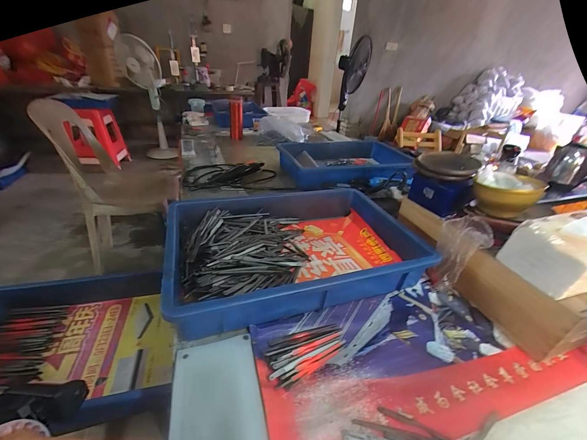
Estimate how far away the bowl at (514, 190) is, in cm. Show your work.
Opposite edges: (474, 177), (545, 192)
True size ~ 12.6 cm
Size in pixels = sqrt((545 - 474)**2 + (192 - 177)**2) = 73 px
Focal length ~ 260 px
Distance = focal length * true size / size in pixels = 260 * 12.6 / 73 = 44.9 cm
